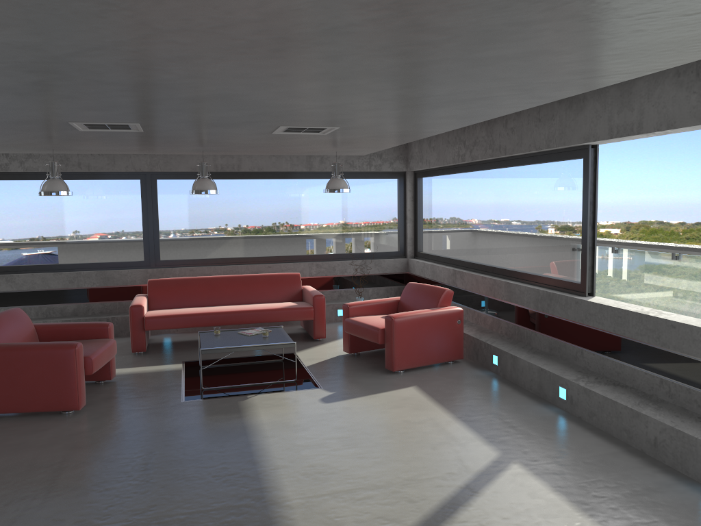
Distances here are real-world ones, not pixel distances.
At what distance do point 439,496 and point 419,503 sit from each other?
0.17 meters

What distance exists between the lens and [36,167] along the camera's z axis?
29.1 feet

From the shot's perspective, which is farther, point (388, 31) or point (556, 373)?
point (556, 373)

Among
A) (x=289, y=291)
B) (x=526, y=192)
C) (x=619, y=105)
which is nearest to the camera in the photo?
(x=619, y=105)

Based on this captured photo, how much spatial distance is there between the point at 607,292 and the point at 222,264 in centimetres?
600

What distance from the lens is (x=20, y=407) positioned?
18.4 feet

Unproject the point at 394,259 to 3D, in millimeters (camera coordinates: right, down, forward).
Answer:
(760, -53, 10449)

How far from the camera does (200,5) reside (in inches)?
86.1

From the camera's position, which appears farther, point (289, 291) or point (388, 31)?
point (289, 291)

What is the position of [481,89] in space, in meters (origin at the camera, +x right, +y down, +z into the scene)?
(0.84, -1.11, 3.89)

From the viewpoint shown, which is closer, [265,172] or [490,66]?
[490,66]

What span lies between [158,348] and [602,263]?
666 centimetres

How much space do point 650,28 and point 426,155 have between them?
7.01 meters

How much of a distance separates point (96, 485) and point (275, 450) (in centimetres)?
131

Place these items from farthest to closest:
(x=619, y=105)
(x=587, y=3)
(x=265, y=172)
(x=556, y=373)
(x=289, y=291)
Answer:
(x=265, y=172) → (x=289, y=291) → (x=556, y=373) → (x=619, y=105) → (x=587, y=3)

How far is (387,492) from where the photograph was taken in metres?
4.05

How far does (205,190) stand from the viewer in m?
7.85

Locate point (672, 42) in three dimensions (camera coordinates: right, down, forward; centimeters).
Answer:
(149, -102, 281)

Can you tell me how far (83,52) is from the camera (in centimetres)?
282

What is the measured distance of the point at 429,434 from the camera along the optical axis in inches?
199

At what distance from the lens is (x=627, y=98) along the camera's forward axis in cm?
519

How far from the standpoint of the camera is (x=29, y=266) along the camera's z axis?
356 inches

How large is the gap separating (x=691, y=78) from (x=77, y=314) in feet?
27.6
